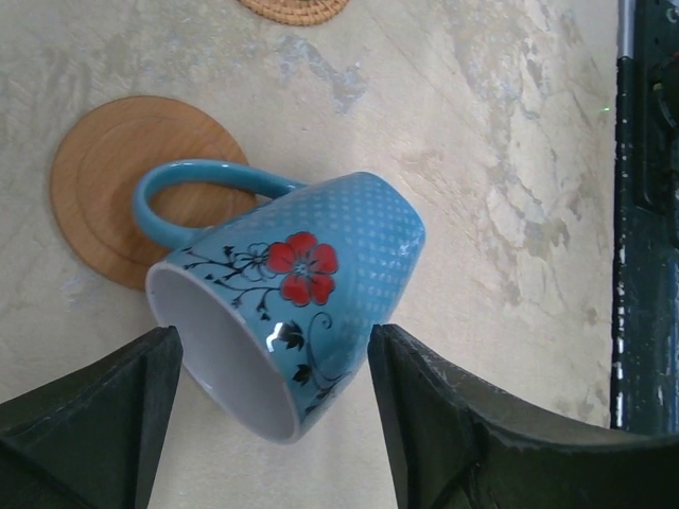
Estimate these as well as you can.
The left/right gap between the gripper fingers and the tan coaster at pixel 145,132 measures 6.3 cm to the left.
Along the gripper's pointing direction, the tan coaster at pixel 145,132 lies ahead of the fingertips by 10.1 cm.
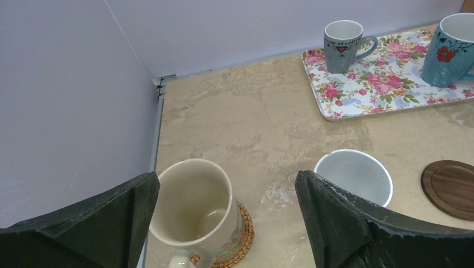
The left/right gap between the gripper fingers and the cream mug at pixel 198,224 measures 5.4 cm to the left.
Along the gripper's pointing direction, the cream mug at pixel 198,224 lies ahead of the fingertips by 5.8 cm.
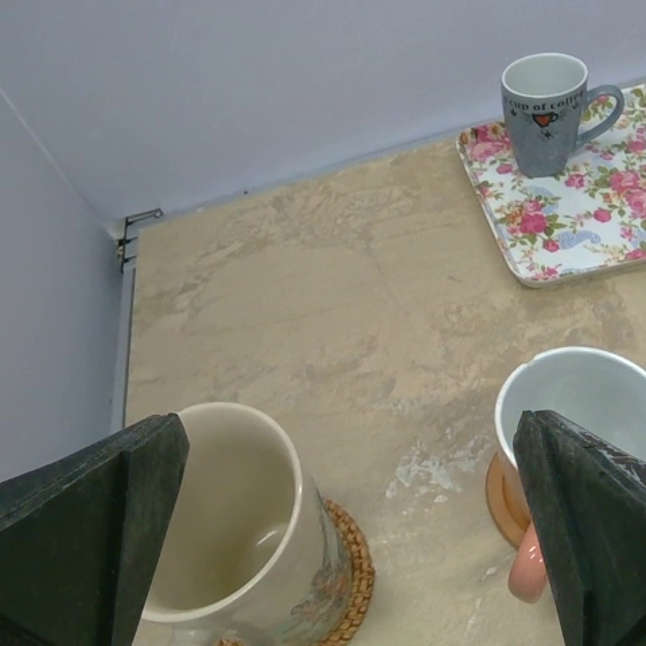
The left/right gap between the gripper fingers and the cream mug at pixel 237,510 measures 7.4 cm to the left.
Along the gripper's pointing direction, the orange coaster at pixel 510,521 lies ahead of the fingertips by 6.6 cm.
